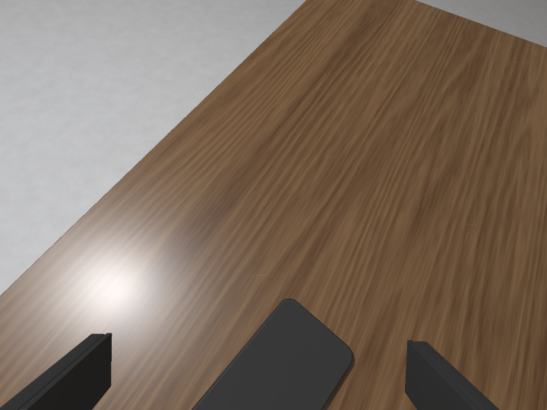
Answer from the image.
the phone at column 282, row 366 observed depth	23.6 cm
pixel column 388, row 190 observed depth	33.3 cm
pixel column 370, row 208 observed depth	32.0 cm
